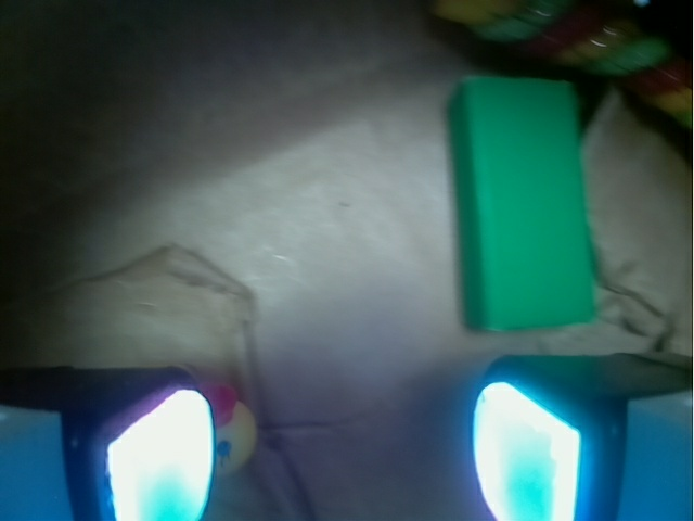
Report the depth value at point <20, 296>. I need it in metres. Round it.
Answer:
0.09m
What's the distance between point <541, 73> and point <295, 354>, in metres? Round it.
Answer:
0.10m
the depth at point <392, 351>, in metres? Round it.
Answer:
0.09m
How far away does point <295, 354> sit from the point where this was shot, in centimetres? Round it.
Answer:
9cm
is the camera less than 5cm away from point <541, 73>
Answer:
No
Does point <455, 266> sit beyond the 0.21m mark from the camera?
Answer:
No
